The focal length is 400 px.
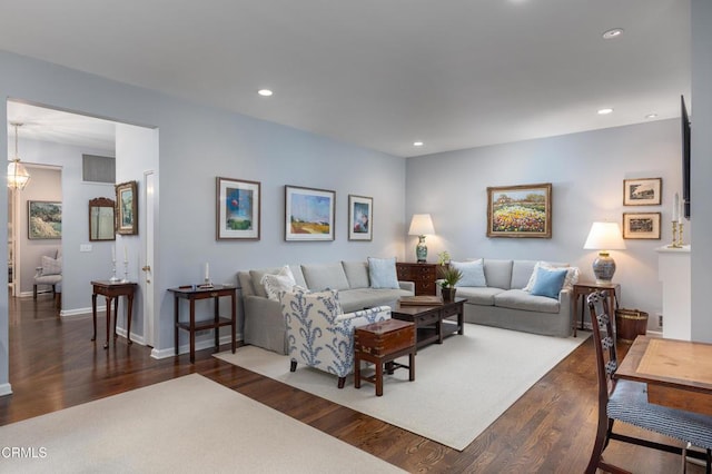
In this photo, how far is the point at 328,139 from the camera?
6.18 m

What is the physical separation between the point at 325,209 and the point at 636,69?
13.4 feet

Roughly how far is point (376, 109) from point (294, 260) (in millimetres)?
2367

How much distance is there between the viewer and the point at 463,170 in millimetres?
6949

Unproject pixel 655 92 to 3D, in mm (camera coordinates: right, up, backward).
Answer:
(3075, 1478, -4090)

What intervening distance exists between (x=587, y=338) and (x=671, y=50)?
11.2 ft

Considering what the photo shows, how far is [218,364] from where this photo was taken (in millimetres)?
4062

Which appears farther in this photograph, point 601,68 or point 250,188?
point 250,188

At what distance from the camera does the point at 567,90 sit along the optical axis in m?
4.04

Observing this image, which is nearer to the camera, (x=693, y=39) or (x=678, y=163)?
(x=693, y=39)

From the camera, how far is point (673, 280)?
3.07 metres

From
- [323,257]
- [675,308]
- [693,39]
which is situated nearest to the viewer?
[693,39]

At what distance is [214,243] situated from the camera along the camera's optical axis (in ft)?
15.6

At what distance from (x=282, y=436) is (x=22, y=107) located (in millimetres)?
4976

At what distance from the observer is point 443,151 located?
7.16 metres

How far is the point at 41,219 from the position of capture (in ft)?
27.7

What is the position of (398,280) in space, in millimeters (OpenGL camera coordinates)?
(749, -768, -6973)

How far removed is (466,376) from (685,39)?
318 cm

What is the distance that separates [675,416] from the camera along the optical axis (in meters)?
1.78

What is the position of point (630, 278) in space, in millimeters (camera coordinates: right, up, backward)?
(3694, -562, -5371)

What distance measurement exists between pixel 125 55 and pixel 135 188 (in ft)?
6.44

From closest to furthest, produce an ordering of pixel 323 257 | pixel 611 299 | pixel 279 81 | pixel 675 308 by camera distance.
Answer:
pixel 675 308 < pixel 279 81 < pixel 611 299 < pixel 323 257

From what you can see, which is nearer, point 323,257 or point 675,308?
point 675,308
